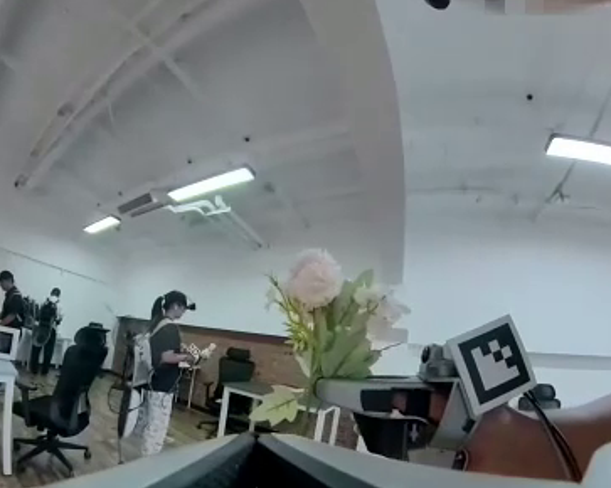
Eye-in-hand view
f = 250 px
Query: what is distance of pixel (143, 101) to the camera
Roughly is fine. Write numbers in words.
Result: seven feet
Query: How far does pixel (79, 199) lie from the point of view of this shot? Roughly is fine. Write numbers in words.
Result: twelve feet
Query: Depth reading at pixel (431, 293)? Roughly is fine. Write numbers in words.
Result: nine feet
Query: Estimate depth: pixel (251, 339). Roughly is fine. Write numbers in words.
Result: eleven feet
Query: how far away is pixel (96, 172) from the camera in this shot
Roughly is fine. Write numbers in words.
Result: ten feet
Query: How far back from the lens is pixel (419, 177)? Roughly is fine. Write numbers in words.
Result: ten feet
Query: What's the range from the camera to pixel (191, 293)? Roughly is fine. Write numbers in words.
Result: thirteen feet
